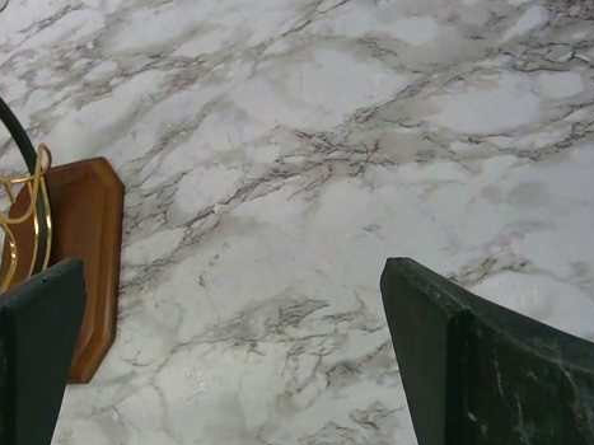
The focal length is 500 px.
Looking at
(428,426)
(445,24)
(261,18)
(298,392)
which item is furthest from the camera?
(261,18)

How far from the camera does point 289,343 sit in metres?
0.39

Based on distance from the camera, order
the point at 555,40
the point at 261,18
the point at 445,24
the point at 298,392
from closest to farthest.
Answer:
the point at 298,392 < the point at 555,40 < the point at 445,24 < the point at 261,18

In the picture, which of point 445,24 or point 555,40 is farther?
point 445,24

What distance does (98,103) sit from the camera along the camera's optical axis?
52.4cm

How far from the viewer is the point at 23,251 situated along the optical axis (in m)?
0.47

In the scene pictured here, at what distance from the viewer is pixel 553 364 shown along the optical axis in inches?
2.92

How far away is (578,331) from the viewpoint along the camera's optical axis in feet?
1.11

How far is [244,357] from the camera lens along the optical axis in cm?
39.3

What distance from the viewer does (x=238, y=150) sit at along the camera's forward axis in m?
0.45

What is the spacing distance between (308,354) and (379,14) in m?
0.30

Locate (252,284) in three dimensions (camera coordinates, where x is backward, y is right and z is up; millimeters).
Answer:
(-410, -37, -50)

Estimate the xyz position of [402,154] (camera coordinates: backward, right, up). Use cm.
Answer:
(-40.8, 8.4, 5.5)

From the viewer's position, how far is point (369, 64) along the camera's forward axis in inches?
17.39

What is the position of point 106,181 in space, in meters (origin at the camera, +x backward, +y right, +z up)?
(-0.470, -0.184, 0.040)

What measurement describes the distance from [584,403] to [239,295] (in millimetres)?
357

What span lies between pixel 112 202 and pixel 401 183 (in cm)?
26.4

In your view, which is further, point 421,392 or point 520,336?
point 421,392

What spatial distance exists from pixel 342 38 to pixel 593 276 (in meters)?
0.28

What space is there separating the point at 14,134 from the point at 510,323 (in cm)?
46.7

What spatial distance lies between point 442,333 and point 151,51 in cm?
50.1

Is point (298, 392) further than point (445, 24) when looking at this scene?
No

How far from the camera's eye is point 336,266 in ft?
1.30
